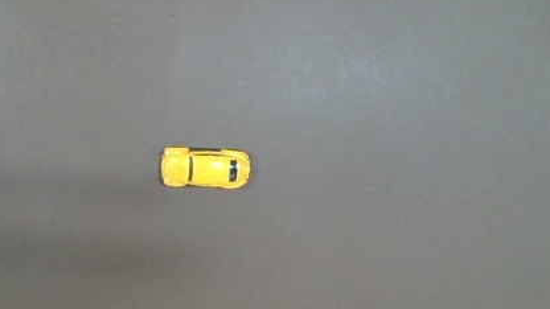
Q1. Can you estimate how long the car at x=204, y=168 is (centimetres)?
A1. Roughly 10.4 cm

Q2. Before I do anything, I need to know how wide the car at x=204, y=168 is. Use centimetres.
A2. Roughly 4.3 cm

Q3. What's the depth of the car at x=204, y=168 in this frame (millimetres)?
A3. Roughly 587 mm

